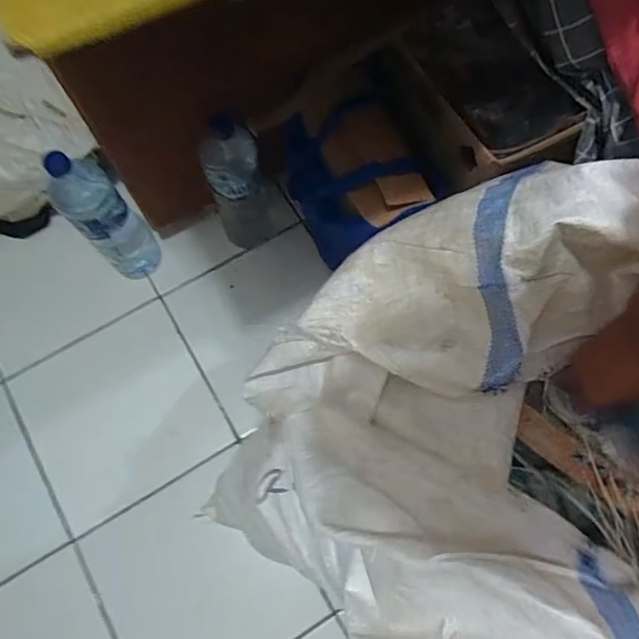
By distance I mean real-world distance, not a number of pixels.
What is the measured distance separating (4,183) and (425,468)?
0.797m

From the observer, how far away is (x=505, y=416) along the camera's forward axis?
57.6 cm

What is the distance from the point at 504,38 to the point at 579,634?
0.690 m

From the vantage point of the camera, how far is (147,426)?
86.3 centimetres

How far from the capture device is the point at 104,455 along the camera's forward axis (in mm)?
850

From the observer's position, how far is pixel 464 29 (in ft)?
2.261

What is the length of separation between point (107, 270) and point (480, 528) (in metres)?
0.775

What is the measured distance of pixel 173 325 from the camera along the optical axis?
0.896m

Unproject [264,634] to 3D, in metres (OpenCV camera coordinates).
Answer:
(-0.083, 0.479, 0.787)

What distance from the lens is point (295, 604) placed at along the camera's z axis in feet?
2.605

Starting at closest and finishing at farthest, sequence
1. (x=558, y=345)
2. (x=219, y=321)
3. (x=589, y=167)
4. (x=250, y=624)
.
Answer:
1. (x=589, y=167)
2. (x=558, y=345)
3. (x=250, y=624)
4. (x=219, y=321)

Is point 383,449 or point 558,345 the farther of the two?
point 558,345

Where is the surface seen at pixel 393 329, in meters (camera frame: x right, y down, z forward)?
(0.088, 0.011, 0.615)

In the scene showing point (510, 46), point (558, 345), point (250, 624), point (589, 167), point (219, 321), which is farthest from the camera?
point (219, 321)

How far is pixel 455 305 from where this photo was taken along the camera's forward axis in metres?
0.590

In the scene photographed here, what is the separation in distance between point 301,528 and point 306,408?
0.230m

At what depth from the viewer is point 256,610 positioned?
79.8cm

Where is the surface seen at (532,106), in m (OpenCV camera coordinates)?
(0.279, -0.279, 0.680)

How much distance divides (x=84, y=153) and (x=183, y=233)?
212 mm

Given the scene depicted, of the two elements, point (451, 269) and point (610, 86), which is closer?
point (451, 269)

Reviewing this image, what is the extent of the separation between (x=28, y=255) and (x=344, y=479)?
757 mm

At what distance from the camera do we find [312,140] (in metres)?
0.737

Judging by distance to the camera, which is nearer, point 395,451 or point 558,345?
point 395,451
